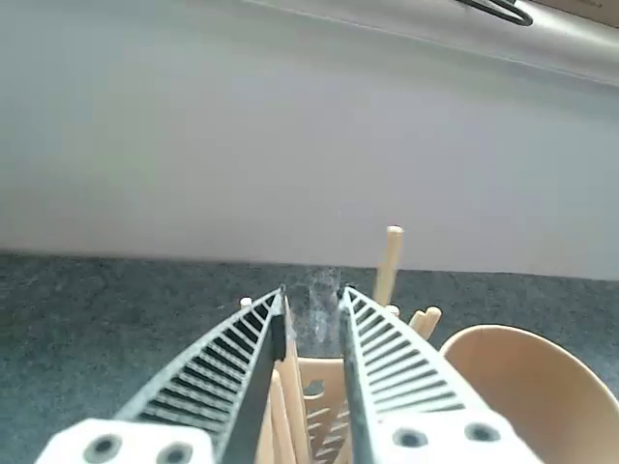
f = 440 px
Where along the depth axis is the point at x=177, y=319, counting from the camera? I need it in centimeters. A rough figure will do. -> 37 cm.
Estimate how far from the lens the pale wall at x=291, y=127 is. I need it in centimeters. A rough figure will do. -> 35 cm.
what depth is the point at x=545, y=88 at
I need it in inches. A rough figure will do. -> 14 in.
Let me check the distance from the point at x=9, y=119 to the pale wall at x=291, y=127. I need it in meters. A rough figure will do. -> 0.20 m.
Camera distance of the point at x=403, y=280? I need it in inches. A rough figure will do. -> 19 in.
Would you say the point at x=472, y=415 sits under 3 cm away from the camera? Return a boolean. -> False
